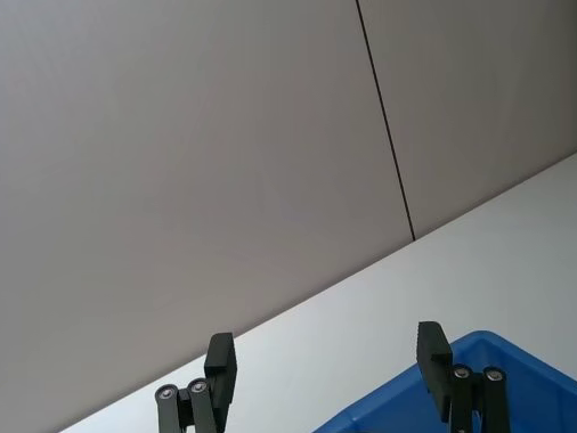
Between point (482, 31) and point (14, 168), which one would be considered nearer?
point (14, 168)

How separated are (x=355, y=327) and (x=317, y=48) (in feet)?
1.10

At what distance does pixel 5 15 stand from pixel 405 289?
513 millimetres

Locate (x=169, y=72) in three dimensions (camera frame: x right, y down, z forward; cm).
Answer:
(-12.9, -15.7, 48.2)

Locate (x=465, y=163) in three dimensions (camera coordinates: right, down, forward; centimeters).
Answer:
(27.0, -8.1, 67.3)

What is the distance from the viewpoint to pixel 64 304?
18.72 inches

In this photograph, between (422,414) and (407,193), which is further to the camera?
(407,193)

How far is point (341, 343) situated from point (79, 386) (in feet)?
0.94

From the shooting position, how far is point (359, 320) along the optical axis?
522mm

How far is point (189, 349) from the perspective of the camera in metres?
0.55

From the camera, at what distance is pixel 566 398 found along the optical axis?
0.28 m

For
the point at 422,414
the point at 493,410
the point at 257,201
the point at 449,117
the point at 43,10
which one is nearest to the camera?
the point at 493,410

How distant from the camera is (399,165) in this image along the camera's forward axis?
24.70 inches

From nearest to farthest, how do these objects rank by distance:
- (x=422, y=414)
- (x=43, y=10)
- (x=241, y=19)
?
(x=422, y=414)
(x=43, y=10)
(x=241, y=19)

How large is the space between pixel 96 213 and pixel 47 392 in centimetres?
19.5

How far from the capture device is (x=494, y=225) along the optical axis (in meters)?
0.63

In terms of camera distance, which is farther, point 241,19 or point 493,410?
point 241,19

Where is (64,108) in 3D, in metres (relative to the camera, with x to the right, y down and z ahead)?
(-0.225, -0.108, 0.450)

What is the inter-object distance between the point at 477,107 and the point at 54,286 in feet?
1.98

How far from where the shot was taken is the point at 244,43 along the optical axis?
509mm

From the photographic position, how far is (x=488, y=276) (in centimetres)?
52.7

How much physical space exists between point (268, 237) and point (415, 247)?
21.7 centimetres

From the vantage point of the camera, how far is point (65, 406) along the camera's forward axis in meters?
0.49
